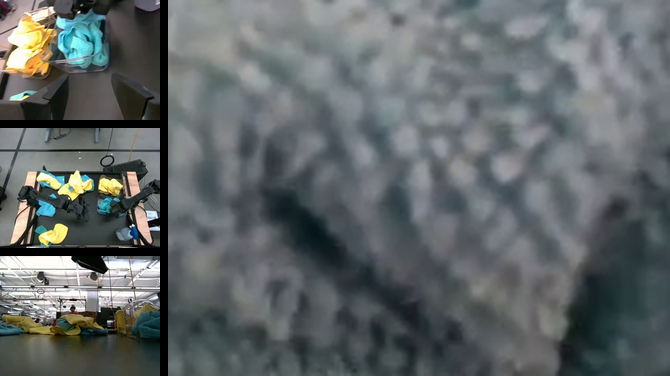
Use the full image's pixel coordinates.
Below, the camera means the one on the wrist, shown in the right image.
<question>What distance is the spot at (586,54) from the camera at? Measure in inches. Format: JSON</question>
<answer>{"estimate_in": 2.1}</answer>
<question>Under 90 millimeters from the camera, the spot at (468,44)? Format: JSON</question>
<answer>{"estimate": true}</answer>
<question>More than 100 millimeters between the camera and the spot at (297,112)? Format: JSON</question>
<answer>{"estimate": false}</answer>
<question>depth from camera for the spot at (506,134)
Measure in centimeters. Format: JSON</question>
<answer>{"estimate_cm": 5.3}</answer>
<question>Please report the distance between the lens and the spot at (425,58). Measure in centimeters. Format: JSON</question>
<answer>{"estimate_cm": 5.2}</answer>
